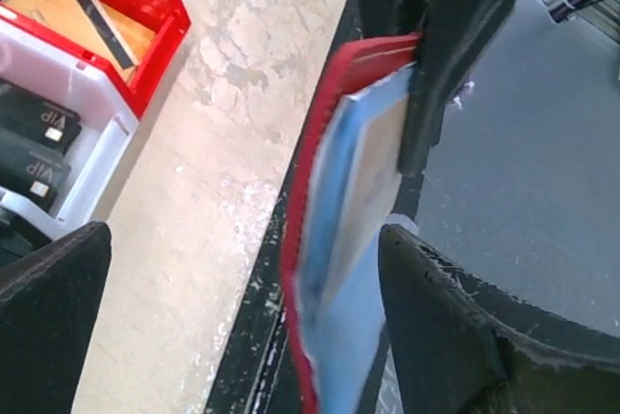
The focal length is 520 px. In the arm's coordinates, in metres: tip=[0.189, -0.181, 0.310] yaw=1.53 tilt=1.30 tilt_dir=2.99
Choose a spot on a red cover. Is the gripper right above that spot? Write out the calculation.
Red cover: at (361, 64)
Where the gripper would land: (245, 236)
Error right in the image ≈ 0.011 m
Error up in the image ≈ 0.030 m
Image right, in the arm's axes = (cos(yaw), sin(yaw)) = (cos(1.53), sin(1.53)) = (0.041, 0.999)
Image up, in the arm's axes = (-sin(yaw), cos(yaw)) = (-0.999, 0.041)
Move = error right × image right + error up × image up = 0.011 × (0.041, 0.999) + 0.030 × (-0.999, 0.041) = (-0.030, 0.012) m
Goal = tip + move = (0.189, -0.181) + (-0.030, 0.012) = (0.159, -0.169) m
Length of the move = √((-0.030)² + 0.012²) = 0.032 m
Lined up (within 0.02 m)? 0.032 ≥ 0.02, so no
